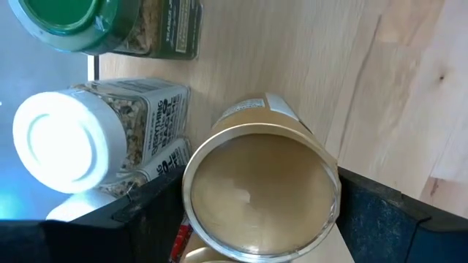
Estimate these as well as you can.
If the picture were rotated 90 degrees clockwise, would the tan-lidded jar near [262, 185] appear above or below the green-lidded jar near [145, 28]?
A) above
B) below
B)
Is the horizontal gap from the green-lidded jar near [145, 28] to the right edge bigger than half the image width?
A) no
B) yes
B)
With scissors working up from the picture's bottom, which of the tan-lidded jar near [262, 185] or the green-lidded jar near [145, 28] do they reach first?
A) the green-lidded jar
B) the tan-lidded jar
B)
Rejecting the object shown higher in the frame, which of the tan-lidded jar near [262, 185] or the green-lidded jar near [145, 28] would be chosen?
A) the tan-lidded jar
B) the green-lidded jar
A)
